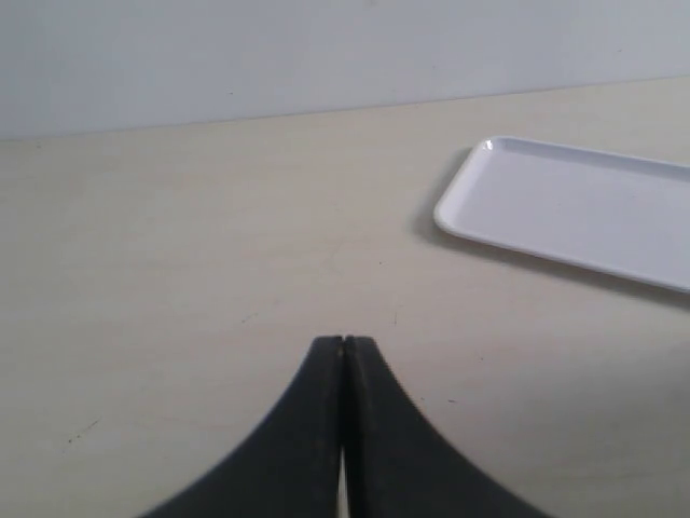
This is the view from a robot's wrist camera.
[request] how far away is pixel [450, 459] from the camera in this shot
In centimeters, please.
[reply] 7.2
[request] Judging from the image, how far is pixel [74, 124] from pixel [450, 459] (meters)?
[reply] 0.666
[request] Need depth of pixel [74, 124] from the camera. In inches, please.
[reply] 24.8
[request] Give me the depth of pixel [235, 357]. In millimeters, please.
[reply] 348
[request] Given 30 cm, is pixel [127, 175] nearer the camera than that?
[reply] no
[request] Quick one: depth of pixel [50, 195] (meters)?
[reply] 0.522
